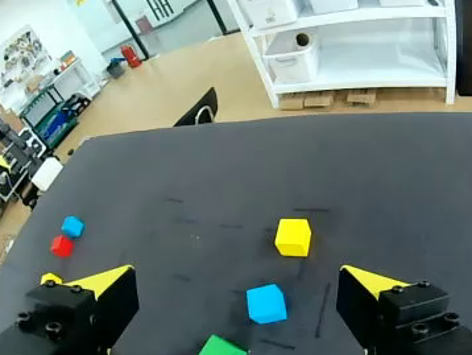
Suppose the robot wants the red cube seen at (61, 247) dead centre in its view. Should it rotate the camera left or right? left
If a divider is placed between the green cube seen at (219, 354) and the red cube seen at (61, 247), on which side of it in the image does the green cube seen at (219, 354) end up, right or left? right
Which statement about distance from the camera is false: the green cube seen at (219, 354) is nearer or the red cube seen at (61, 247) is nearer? the red cube is nearer
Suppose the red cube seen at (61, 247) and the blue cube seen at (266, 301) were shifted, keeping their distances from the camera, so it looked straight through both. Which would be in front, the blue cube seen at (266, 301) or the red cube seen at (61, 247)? the blue cube
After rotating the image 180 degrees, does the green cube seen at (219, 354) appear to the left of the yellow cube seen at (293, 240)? no
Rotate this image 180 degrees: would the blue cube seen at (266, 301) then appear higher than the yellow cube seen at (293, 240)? yes
